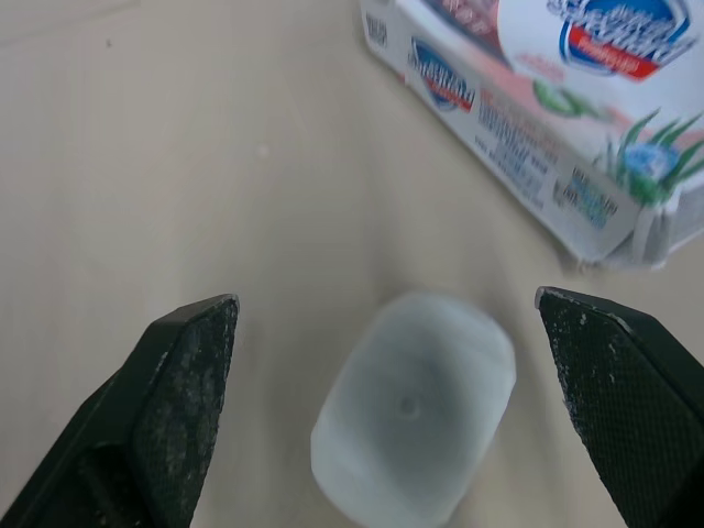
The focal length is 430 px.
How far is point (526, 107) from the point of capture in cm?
11.9

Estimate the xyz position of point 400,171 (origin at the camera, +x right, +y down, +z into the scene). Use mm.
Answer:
(17, -34, 160)

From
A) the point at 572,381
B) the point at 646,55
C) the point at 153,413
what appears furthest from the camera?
the point at 646,55

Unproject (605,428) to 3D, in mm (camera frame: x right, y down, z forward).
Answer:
(44, 29, 75)

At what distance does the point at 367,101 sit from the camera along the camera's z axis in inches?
6.77

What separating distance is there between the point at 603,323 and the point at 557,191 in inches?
2.43

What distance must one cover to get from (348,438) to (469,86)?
109mm

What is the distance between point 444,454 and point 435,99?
0.383ft

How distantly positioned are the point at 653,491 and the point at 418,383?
49 mm

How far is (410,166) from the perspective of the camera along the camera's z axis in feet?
0.525

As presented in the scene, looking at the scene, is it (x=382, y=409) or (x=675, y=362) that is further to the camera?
(x=382, y=409)

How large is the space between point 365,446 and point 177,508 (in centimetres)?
4.6

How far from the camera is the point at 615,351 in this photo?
0.071 m

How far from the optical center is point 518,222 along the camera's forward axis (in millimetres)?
147

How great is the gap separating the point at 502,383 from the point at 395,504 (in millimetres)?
37

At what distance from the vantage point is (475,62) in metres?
0.129

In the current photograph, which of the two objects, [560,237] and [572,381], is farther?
[560,237]

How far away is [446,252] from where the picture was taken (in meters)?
0.147

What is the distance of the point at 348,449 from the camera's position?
100 mm

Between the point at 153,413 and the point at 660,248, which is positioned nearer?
the point at 153,413

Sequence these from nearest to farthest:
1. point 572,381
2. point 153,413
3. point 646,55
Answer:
point 153,413 → point 572,381 → point 646,55

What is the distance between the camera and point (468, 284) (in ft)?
0.462

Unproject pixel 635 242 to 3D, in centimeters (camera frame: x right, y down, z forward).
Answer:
(7.1, -0.5, 11.0)
